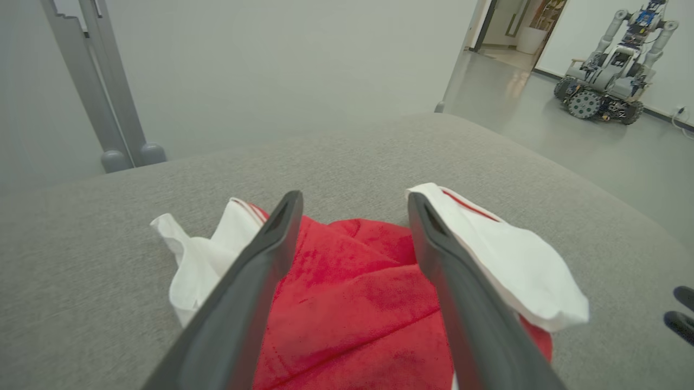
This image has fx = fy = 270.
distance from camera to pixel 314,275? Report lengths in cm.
16.3
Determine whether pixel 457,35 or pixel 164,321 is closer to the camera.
pixel 164,321
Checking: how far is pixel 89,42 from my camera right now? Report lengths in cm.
40.2
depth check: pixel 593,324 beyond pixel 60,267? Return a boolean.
True
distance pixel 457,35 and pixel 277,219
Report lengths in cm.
101.8
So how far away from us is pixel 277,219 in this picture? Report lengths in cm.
8.9
